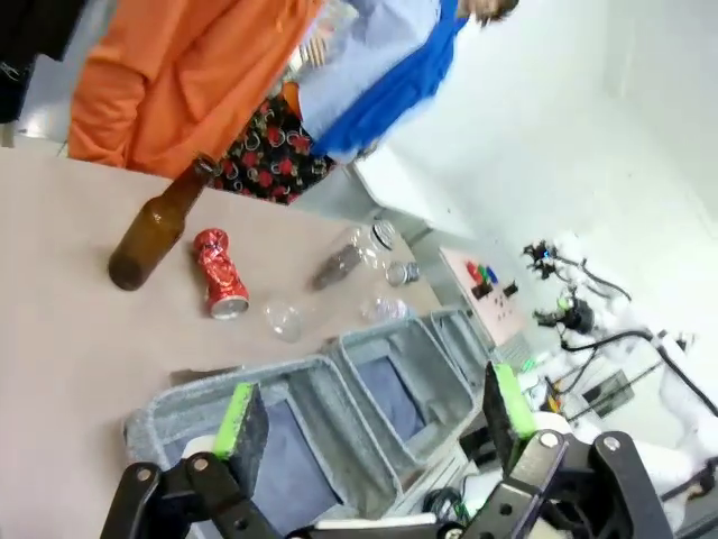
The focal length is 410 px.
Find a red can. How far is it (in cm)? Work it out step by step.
Pixel: (218, 272)
Edge pixels: (210, 229), (231, 317)
Span in the image = sqrt((231 - 210)^2 + (317 - 229)^2) = 90 px
Real span: about 12.4 cm
Distance from the camera = focal length * real span / span in the image = 410 * 12.4 / 90 = 56.5 cm
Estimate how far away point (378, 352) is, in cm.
77.2
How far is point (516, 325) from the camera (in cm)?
263.4
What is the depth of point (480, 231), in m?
3.706
